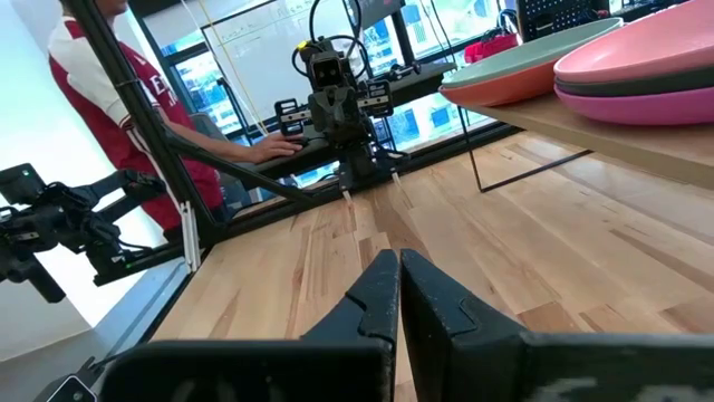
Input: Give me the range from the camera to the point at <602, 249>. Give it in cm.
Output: 35.4 cm.
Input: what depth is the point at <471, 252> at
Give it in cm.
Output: 42.8 cm.
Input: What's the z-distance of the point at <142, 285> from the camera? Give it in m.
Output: 0.708 m.
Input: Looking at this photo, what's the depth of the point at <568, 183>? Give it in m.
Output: 0.495 m.
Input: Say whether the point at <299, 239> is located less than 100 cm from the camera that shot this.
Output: Yes.
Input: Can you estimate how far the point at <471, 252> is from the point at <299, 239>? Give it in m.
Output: 0.325 m.
